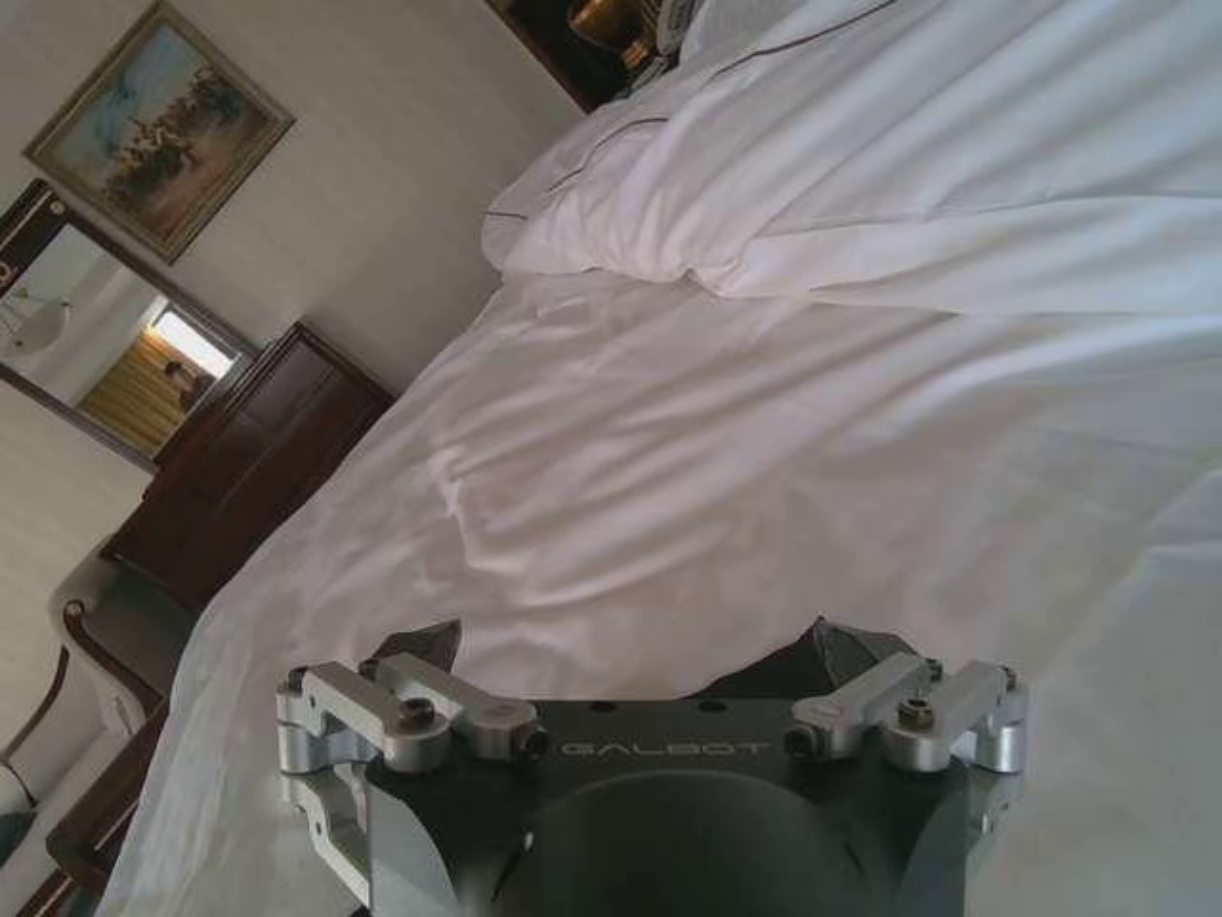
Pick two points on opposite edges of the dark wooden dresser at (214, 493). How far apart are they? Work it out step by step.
Physical size ~ 115.1 cm
Edges: (142, 572), (343, 355)
Apparent size = sqrt((343 - 142)**2 + (572 - 355)**2) = 296 px
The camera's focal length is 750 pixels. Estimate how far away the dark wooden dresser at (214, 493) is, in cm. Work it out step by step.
Depth = focal length * physical size / apparent size = 750 * 115.1 / 296 = 291.6 cm
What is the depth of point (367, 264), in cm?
333.3
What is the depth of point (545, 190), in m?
1.29
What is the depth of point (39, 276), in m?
2.92
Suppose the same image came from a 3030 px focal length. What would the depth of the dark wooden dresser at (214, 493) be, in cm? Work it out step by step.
Depth = focal length * physical size / apparent size = 3030 * 115.1 / 296 = 1178.2 cm
